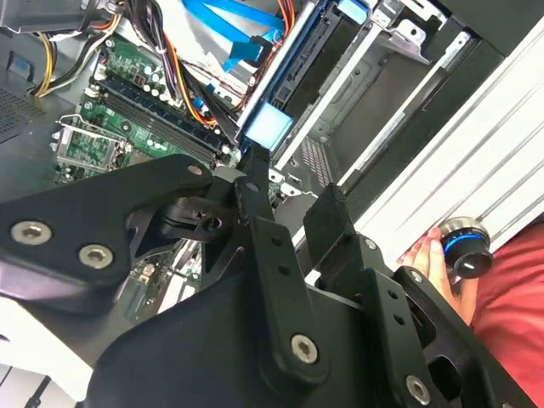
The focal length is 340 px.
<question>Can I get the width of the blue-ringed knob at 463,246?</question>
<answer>Around 5.9 centimeters.</answer>
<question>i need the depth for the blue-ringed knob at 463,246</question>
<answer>Around 41.0 centimeters.</answer>
